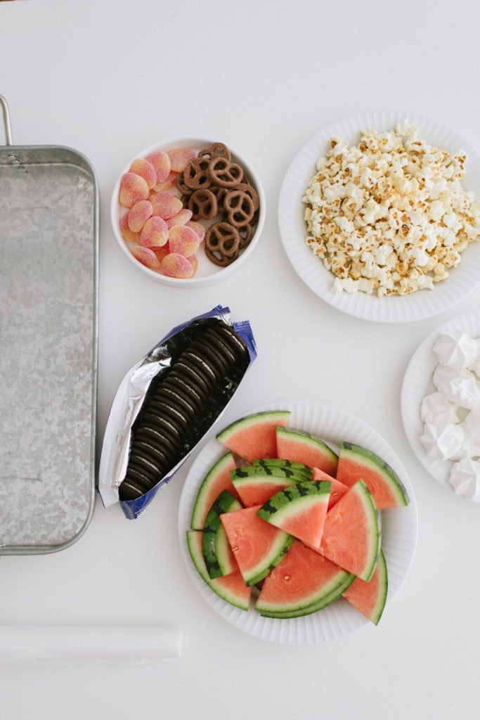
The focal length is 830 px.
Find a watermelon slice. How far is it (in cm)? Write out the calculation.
Position in the image: (353, 533)
Endpoints: (353, 573), (355, 482)
Size in pixels = √((355 - 353)² + (573 - 482)²) = 91 px
Physical size ≈ 8.4 cm
Depth = focal length × physical size / size in pixels = 830 × 8.4 / 91 = 76.6 cm
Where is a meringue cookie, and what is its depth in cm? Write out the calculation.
Position in the image: (443, 440)
Endpoints: (420, 441), (464, 440)
Size in pixels = √((464 - 420)² + (441 - 440)²) = 44 px
Physical size ≈ 4.2 cm
Depth = focal length × physical size / size in pixels = 830 × 4.2 / 44 = 79.2 cm
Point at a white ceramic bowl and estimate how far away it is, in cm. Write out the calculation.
Position in the image: (204, 263)
Endpoints: (160, 142), (216, 281)
Size in pixels = √((216 - 160)² + (281 - 142)²) = 150 px
Physical size ≈ 15.2 cm
Depth = focal length × physical size / size in pixels = 830 × 15.2 / 150 = 84.1 cm
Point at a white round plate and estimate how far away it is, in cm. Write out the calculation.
Position in the image: (390, 518)
Endpoints: (273, 641), (353, 417)
Size in pixels = √((353 - 273)² + (641 - 417)²) = 238 px
Physical size ≈ 22.6 cm
Depth = focal length × physical size / size in pixels = 830 × 22.6 / 238 = 78.8 cm
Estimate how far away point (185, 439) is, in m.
0.804
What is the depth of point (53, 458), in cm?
81.3
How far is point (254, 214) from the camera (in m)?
0.847
